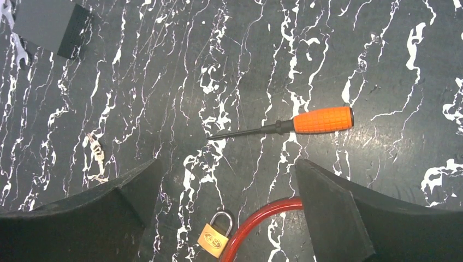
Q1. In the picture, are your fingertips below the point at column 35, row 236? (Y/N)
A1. N

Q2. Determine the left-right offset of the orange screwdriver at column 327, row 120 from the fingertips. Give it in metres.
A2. 0.114 m right

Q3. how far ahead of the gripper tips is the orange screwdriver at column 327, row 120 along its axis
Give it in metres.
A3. 0.095 m

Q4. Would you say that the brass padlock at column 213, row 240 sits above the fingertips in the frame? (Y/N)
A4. N

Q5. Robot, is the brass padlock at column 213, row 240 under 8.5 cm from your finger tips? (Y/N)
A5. N

